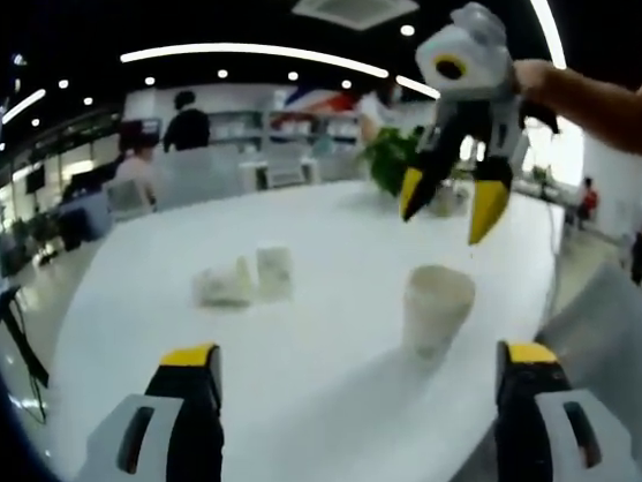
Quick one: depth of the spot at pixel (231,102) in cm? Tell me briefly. Maybe 435.5cm.
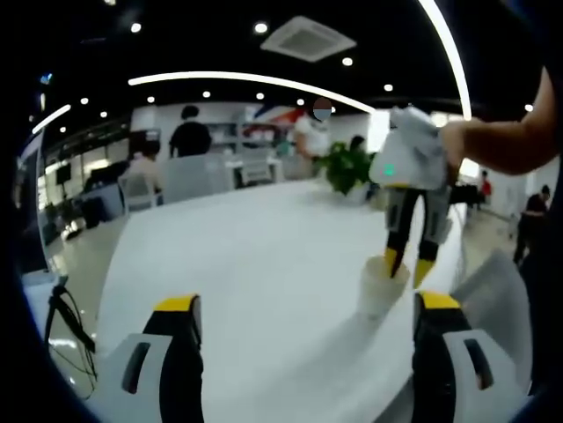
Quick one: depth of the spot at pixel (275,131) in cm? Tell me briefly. Maybe 539.2cm.
